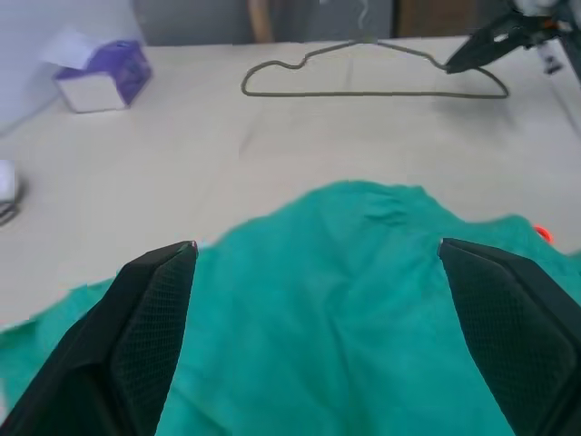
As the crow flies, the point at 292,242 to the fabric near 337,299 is 61 mm.
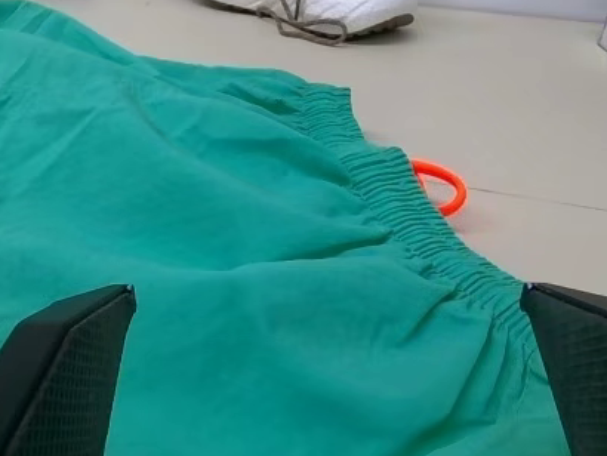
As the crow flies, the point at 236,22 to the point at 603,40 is 309 mm.
